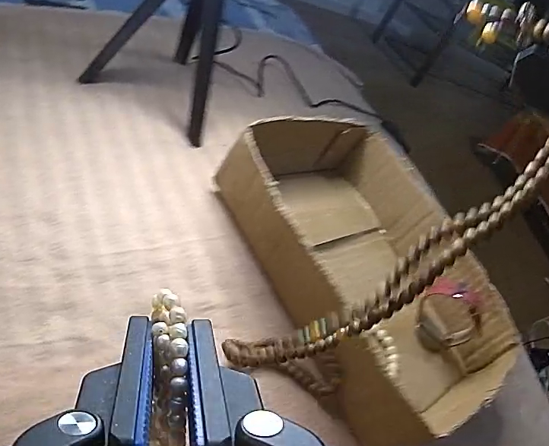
(1) How far does the black tripod at (207, 35) lie from the point of view of this shot?
Solution: 14.6 inches
(2) Which is at less depth: the surface at (501, 274) or the surface at (181, 246)?
Solution: the surface at (181, 246)
(3) How far is the cardboard box at (325, 221) from where the picture was taken?
Solution: 16.2 inches
(4) Quick one: depth of the surface at (42, 374)?
Solution: 8.7 inches
(5) I'd like to know the distance between the cardboard box at (325, 221) and the black tripod at (207, 35).
Solution: 7.4 inches
(6) Range to the surface at (260, 283)?
Solution: 13.4 inches
(7) Check whether the distance from the camera to the surface at (266, 390) is below 6 inches.
Solution: no
(8) Need the farther of the surface at (20, 75) and the surface at (73, 240) from the camera.
Solution: the surface at (20, 75)
